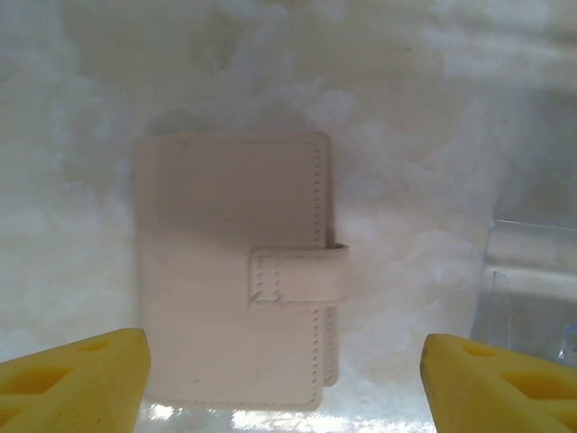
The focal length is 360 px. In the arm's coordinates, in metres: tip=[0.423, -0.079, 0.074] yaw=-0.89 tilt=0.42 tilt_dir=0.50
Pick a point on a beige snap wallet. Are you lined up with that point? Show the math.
Beige snap wallet: at (233, 269)
Spot straight below the gripper: (276, 307)
Gap right in the picture ≈ -0.016 m
Gap up in the picture ≈ 0.015 m
Picture right, in the arm's axes = (cos(yaw), sin(yaw)) = (cos(-0.89), sin(-0.89)) = (0.629, -0.777)
Picture up, in the arm's axes = (-sin(yaw), cos(yaw)) = (0.777, 0.629)
Move = gap right × picture right + gap up × picture up = -0.016 × (0.629, -0.777) + 0.015 × (0.777, 0.629) = (0.002, 0.022) m
New position = tip + move = (0.423, -0.079) + (0.002, 0.022) = (0.425, -0.057) m
Length of the move = √(0.002² + 0.022²) = 0.022 m
Lined up (within 0.02 m)? 0.022 ≥ 0.02, so no
